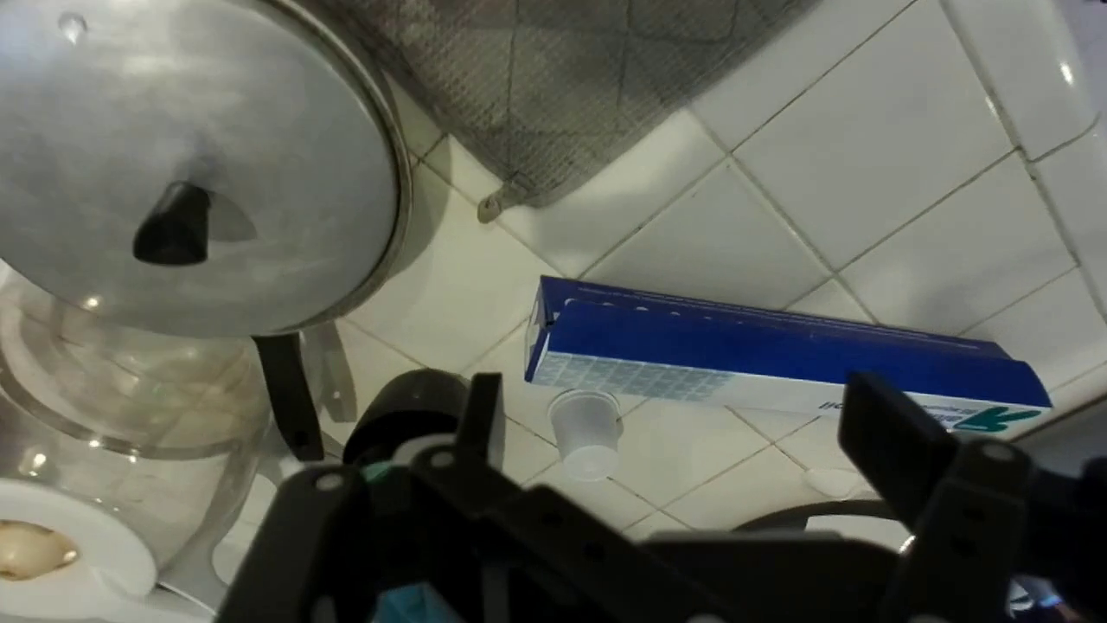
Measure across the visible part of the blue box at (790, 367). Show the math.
Actual size: about 31.2 cm
Edges: (535, 329), (1051, 406)
Apparent size = sqrt((1051 - 535)^2 + (406 - 329)^2) = 522 px
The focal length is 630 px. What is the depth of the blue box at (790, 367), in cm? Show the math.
Depth = focal length * actual size / apparent size = 630 * 31.2 / 522 = 37.7 cm
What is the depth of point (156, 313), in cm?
29.5
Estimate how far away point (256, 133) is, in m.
0.249
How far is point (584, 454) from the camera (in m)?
0.410
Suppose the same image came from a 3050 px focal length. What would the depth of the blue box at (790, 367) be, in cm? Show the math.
Depth = focal length * actual size / apparent size = 3050 * 31.2 / 522 = 182.3 cm
